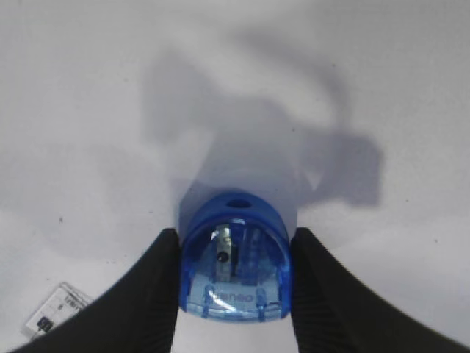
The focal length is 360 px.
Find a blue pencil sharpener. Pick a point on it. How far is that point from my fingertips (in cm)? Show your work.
Where the fingertips would meet: at (232, 238), depth ≈ 12.1 cm
Blue pencil sharpener: at (236, 266), depth ≈ 11.6 cm
Forward = object depth - fingertip depth = 11.6 - 12.1 = -0.5 cm
Right of the fingertips ≈ 0.1 cm
Down from the fingertips ≈ 0.8 cm
Straight-line distance = √(forward² + right² + down²) = √((-0.5)² + 0.1² + 0.8²) = 0.9 cm
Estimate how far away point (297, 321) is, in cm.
10.4
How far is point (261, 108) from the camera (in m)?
0.12
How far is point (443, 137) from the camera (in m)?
0.12
